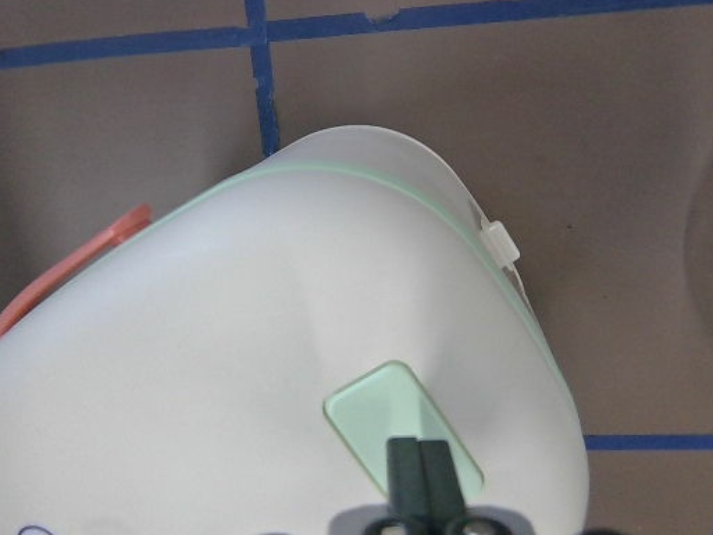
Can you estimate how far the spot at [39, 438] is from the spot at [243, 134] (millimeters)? 192 mm.
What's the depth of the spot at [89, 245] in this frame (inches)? 8.5 in.
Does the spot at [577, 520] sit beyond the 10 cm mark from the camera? Yep.
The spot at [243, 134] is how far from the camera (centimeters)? 33.2 cm.
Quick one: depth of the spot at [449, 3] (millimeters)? 296 mm.
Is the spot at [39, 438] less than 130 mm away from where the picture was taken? Nope.
